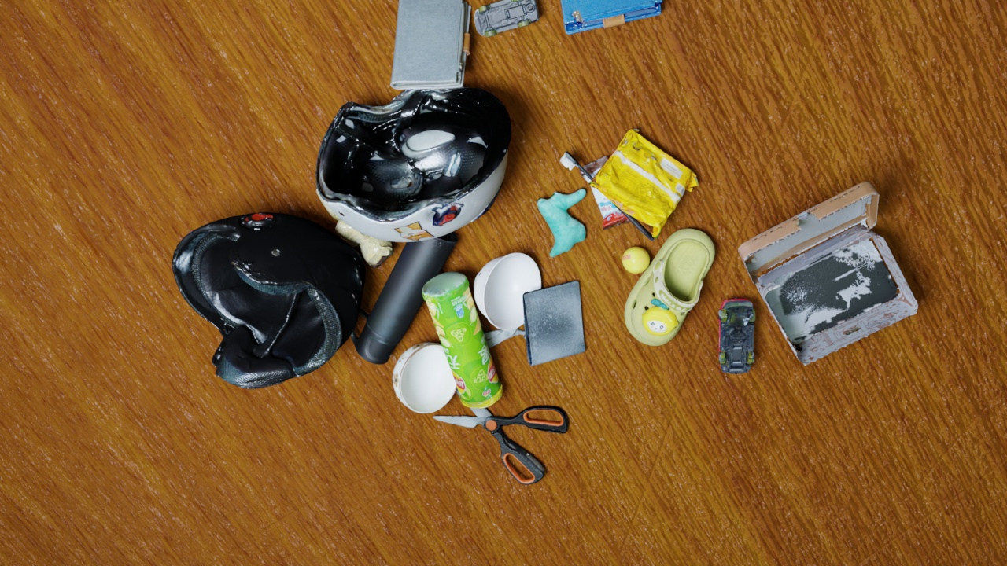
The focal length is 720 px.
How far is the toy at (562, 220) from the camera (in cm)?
107.5
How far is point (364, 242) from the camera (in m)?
1.080
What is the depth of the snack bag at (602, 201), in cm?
105.5
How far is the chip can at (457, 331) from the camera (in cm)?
111.4
